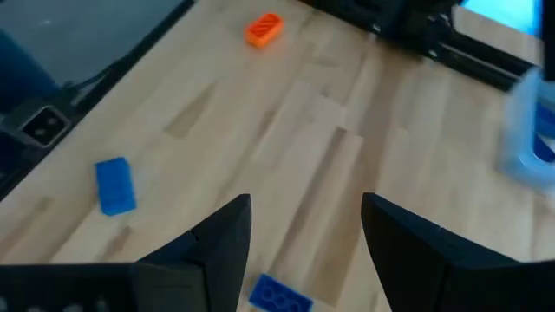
(1) In this photo, which way should my eyes move to go from the orange block at (263, 30) to the blue studded rectangular plastic brick at (116, 194), left or right?
Solution: left
(2) A vertical line starts at the photo's centre and slides sideways. To cross the blue studded rectangular plastic brick at (116, 194) before reaching a side edge, which way should it slide, left or right?
Solution: left
